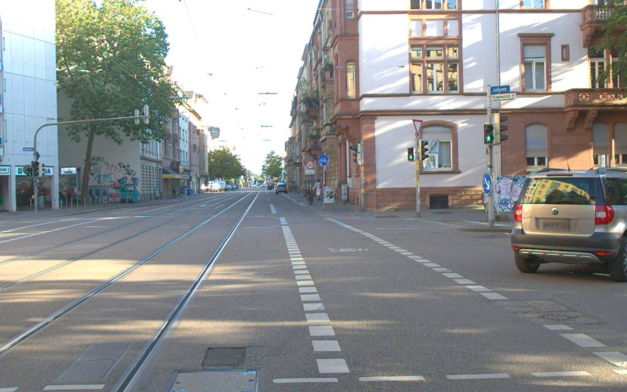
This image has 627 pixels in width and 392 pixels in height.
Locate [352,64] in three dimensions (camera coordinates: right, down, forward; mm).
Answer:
(2106, -6715, 38217)

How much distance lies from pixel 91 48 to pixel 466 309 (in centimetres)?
6254

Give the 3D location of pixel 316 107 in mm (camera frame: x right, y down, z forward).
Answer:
(270, -8119, 68859)

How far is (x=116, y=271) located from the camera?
43.4 ft

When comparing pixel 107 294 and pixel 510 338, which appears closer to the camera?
pixel 510 338

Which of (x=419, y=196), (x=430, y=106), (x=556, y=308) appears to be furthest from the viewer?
(x=430, y=106)

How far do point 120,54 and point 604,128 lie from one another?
1569 inches

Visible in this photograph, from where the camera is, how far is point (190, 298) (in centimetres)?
1012

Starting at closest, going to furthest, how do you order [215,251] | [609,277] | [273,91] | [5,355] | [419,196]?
1. [5,355]
2. [609,277]
3. [215,251]
4. [419,196]
5. [273,91]

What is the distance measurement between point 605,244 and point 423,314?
3.70 metres

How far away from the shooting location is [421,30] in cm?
3671

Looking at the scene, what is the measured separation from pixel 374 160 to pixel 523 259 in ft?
82.0

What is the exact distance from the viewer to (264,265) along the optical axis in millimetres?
13362

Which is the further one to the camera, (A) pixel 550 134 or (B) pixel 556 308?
(A) pixel 550 134

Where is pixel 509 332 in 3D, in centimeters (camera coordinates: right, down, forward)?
(196, 130, 718)

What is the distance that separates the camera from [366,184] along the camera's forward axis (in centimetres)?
3638

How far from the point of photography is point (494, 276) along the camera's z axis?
1137cm

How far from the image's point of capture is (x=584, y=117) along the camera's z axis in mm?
36806

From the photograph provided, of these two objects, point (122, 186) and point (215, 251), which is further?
point (122, 186)

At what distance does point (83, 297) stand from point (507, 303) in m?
5.86

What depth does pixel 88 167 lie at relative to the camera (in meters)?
64.4

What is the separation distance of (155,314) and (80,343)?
66.0 inches

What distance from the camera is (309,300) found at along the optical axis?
9239mm
